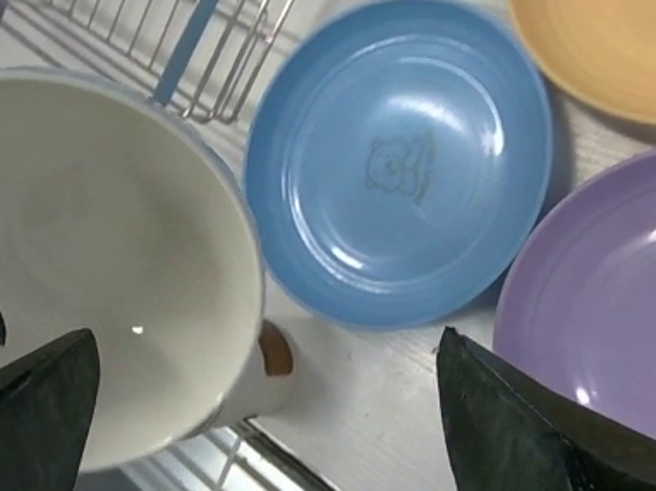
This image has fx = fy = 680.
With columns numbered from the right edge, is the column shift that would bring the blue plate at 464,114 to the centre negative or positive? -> positive
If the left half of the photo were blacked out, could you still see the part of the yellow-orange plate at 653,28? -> yes
